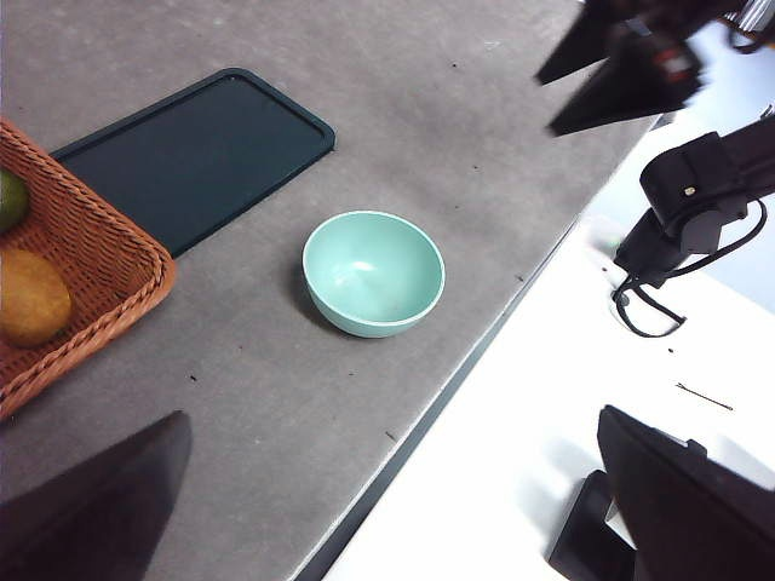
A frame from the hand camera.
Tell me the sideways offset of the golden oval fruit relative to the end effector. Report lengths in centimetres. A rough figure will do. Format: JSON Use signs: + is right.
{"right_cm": -25}
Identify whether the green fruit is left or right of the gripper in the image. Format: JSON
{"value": "left"}
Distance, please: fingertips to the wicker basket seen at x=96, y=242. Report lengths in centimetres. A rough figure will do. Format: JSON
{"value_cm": 39}
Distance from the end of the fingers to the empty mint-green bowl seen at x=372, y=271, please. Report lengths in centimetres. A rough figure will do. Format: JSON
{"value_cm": 40}
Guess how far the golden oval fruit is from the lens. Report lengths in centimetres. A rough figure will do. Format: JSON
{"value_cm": 38}
